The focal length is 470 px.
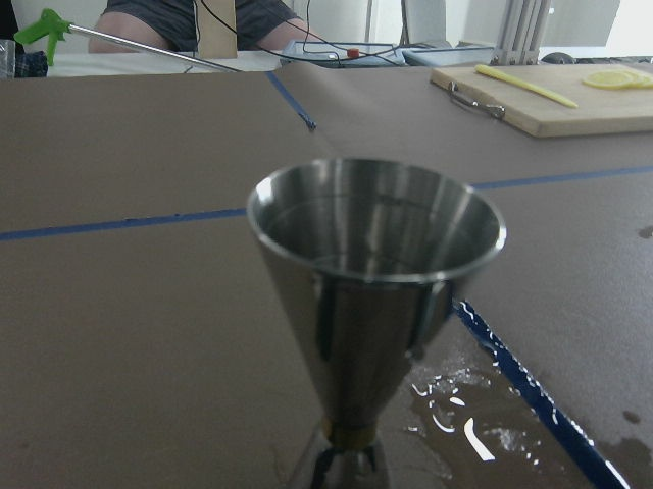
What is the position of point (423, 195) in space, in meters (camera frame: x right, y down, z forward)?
(0.024, -0.013, 0.116)

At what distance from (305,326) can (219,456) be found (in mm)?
97

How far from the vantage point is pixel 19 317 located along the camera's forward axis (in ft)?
0.746

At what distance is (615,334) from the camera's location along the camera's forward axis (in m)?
0.232

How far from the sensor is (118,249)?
11.00 inches

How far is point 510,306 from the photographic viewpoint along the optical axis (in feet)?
0.813

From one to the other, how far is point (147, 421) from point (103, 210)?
183mm

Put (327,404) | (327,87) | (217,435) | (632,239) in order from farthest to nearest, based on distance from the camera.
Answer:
(327,87) → (632,239) → (217,435) → (327,404)

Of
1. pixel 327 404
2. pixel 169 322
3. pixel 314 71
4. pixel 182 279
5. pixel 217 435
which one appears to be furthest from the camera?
pixel 314 71

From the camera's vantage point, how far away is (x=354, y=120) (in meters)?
0.496

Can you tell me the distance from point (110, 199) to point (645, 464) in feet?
1.088

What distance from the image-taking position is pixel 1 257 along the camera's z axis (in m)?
0.268

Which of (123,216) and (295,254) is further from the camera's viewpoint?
(123,216)

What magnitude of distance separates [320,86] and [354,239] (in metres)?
0.524

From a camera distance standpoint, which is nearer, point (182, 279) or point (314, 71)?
point (182, 279)

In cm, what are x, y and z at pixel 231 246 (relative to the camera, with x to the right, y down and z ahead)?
(-5.8, -0.1, 28.7)

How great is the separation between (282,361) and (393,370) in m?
0.112

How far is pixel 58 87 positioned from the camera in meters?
0.559

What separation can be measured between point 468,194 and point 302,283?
0.150ft

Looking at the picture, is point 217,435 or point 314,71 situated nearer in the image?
point 217,435

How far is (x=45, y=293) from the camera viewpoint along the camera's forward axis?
0.242 meters

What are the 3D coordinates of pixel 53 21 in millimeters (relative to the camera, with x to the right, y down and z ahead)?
(-589, -487, 1017)

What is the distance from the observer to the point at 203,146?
1.378ft
